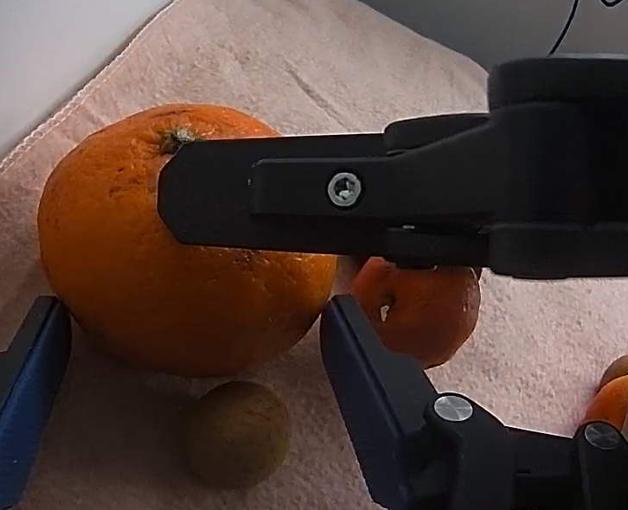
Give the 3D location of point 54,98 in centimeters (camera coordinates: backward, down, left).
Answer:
(-15.3, -5.0, 8.4)

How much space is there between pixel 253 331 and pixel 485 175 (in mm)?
68

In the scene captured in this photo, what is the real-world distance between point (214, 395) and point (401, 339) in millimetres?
61

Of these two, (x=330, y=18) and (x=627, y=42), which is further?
(x=627, y=42)

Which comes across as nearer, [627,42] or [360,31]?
[360,31]

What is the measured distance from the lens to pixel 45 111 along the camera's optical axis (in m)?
0.152

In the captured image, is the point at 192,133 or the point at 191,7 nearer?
the point at 192,133

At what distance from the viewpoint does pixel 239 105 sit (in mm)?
210

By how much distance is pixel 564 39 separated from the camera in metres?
0.445

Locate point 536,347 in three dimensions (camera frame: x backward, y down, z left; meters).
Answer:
(-0.212, 0.041, -0.096)

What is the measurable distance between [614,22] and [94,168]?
506 mm

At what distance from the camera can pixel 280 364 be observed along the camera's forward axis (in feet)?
0.496

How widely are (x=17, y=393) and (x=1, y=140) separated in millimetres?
86

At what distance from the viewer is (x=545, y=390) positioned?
0.198 metres

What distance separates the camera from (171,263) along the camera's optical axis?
10.1 cm

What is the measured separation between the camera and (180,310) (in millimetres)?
103

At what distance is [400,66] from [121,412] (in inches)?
10.12

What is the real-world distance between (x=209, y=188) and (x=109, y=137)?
36 mm

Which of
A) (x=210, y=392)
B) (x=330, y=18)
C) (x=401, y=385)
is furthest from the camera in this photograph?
(x=330, y=18)

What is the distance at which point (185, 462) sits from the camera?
0.121m

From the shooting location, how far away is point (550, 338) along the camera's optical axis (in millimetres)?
222

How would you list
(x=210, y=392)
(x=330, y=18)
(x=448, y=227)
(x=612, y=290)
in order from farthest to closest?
(x=330, y=18), (x=612, y=290), (x=210, y=392), (x=448, y=227)

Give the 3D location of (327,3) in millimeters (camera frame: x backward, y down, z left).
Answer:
(-309, -155, -13)
